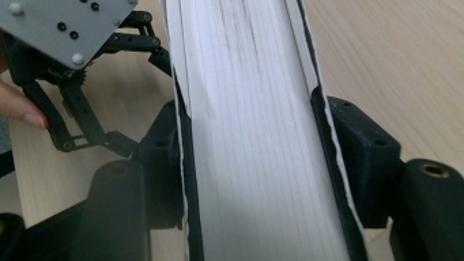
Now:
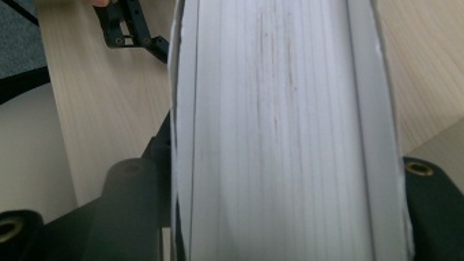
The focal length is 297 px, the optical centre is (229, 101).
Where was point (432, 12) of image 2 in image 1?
[389, 83]
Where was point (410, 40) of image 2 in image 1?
[371, 112]
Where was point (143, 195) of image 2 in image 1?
on the gripper
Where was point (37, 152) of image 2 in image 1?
hidden
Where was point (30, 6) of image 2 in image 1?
hidden
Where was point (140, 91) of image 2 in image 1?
hidden
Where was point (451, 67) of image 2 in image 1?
[414, 137]
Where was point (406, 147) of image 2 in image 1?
hidden
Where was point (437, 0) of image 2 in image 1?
[393, 70]
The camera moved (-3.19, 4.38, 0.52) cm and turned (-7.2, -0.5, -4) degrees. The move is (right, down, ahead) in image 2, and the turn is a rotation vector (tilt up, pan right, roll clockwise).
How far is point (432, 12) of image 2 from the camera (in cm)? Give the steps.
Match in image 1: (389, 83)
Lens distortion: small
Corrected for the turn = (389, 83) rotated by (7.2, 0.5, 4) degrees = (397, 57)
Disparity in y = 57 - 12 = 45 px
Pixels from centre = 57 - 101 = -44 px
Depth = (focal length * move down - pixels from centre * move ahead) / disparity = (297 * 4.38 - (-44) * 0.52) / 45 = (1300.86 - (-22.88)) / 45 = 1323.74 / 45 = 29.4 cm
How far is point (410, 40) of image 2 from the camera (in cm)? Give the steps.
Match in image 1: (371, 112)
Lens distortion: small
Corrected for the turn = (371, 112) rotated by (7.2, 0.5, 4) degrees = (375, 85)
Disparity in y = 85 - 40 = 45 px
Pixels from centre = 85 - 101 = -16 px
Depth = (focal length * move down - pixels from centre * move ahead) / disparity = (297 * 4.38 - (-16) * 0.52) / 45 = (1300.86 - (-8.32)) / 45 = 1309.18 / 45 = 29.1 cm
